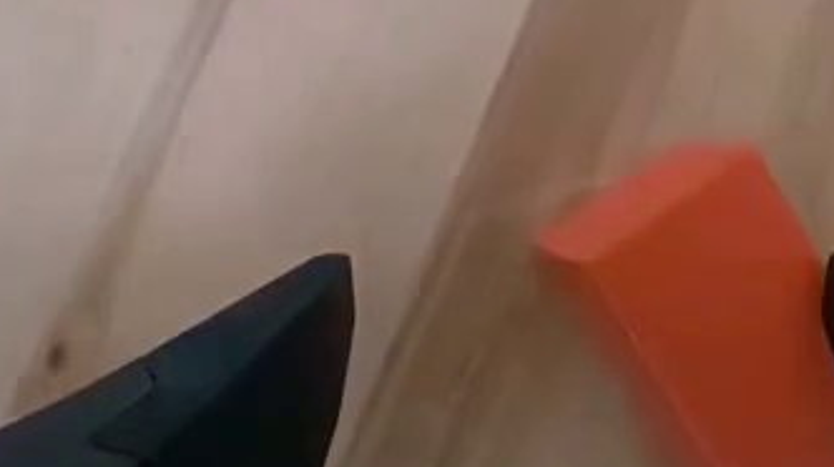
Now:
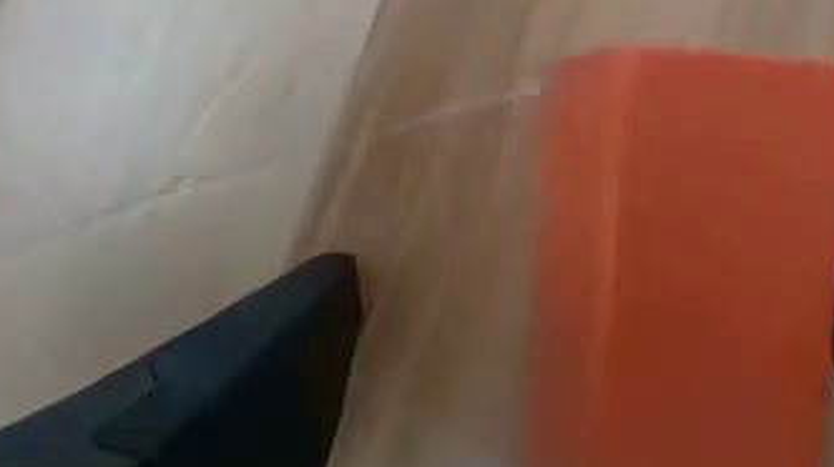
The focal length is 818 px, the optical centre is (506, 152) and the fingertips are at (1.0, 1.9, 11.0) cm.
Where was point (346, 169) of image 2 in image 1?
[455, 242]
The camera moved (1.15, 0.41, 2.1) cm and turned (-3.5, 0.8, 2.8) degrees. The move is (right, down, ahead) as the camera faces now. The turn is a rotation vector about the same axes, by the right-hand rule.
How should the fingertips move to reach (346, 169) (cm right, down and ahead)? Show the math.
Match in image 1: (455, 242)
Lens distortion: small
Corrected for the turn = (455, 242) rotated by (3.5, -0.8, -2.8) degrees = (447, 194)
Shift in x = 447 - 346 = 101 px
Pixels from centre = 447 - 506 = -59 px
Depth = (focal length × move right - pixels from centre × move ahead) / shift = (818 × 1.15 - (-59) × 2.1) / 101 = (940.7 - (-123.9)) / 101 = 1064.6 / 101 = 10.5 cm
Right of the camera = (x - centre x) × depth / focal length = (346 - 506) × 10.5 / 818 = -2.1 cm
Down from the camera = (y - centre y) × depth / focal length = (169 - 152) × 10.5 / 818 = 0.2 cm
Offset = (right, down, depth) - fingertips = (-2.1, 0.2, 10.5) - (1.0, 1.9, 11.0) = (-3.1, -1.7, -0.5) cm
If I closed now, would that point be between the fingertips? maybe
